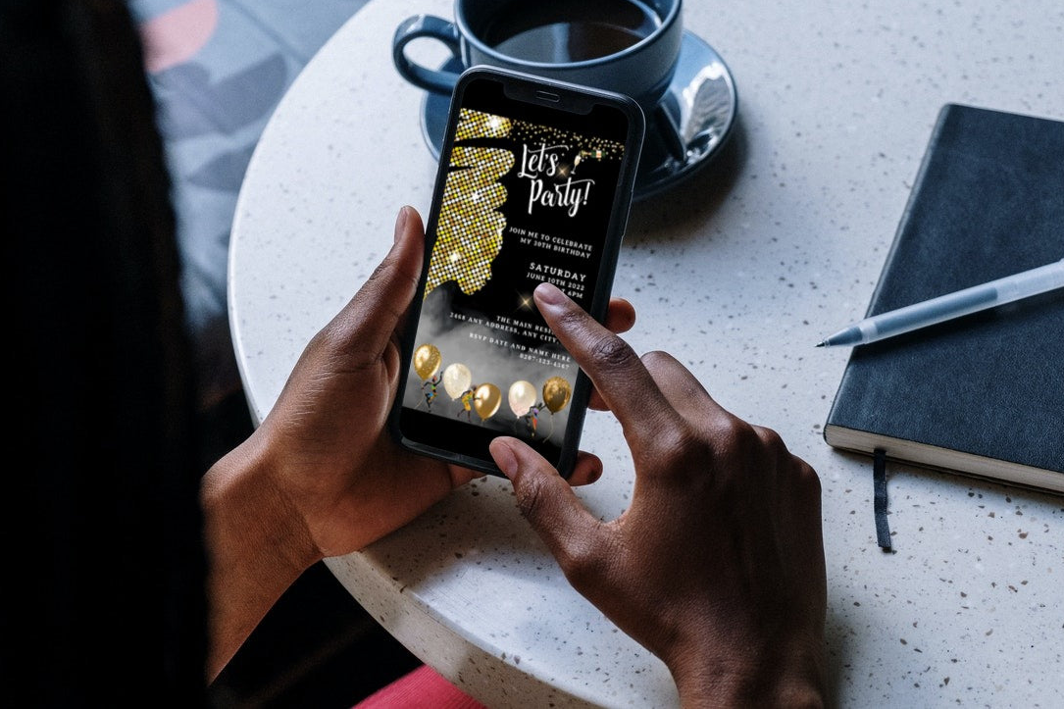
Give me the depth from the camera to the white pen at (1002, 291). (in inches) ~24.6 in.
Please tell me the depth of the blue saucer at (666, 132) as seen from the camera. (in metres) ~0.685 m.
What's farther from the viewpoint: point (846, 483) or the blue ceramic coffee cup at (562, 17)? The blue ceramic coffee cup at (562, 17).
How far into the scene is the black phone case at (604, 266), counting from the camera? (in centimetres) ~60.0 cm.
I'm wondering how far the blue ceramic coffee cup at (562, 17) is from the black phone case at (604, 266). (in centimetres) ~13.8 cm.
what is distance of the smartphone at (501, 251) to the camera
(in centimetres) ~61.1 cm.
